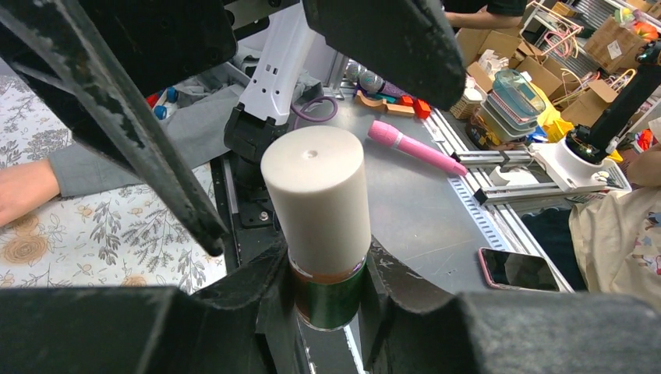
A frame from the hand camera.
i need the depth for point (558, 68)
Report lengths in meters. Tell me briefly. From the lens, point (558, 68) is about 2.989 meters away.
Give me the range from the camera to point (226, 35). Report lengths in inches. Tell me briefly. Relative to the camera, point (226, 35) sits at a depth of 4.7 inches.
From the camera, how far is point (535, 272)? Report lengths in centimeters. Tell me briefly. The distance from the camera to point (535, 272) is 62.3 centimeters.
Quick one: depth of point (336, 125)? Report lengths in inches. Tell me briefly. The range from the camera to point (336, 125) is 29.6 inches.
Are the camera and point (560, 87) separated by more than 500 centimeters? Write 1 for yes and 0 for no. 0
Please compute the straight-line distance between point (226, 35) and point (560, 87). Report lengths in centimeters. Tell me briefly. In the real scene, point (226, 35) and point (560, 87) are separated by 350.6 centimeters, point to point.
